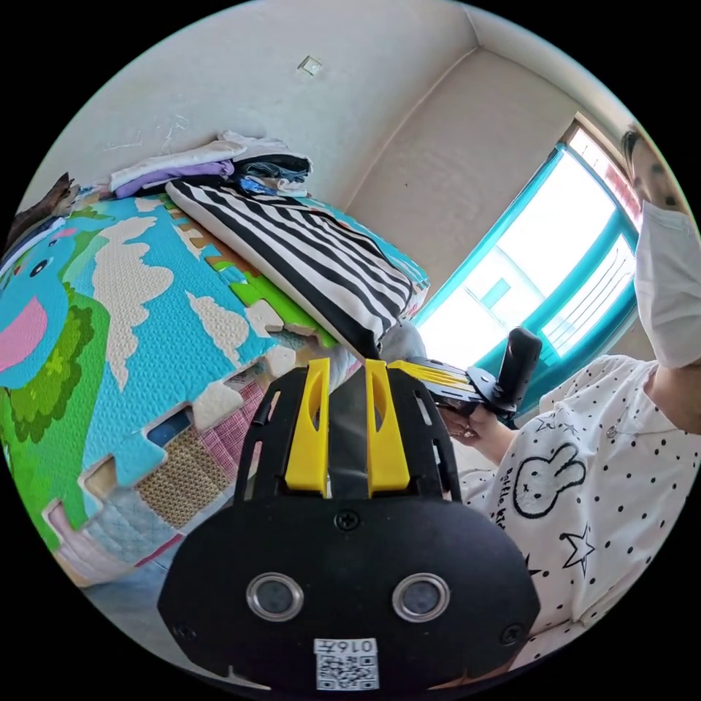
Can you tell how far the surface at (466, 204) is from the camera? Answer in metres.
The surface at (466, 204) is at a depth of 1.342 m.
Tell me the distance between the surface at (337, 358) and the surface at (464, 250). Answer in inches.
The surface at (337, 358) and the surface at (464, 250) sit about 74.2 in from each other.
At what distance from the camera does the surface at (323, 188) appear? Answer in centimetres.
In camera coordinates, the surface at (323, 188) has a depth of 140.5 cm.
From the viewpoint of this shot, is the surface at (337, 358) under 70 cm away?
Yes
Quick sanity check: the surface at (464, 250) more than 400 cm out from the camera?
No
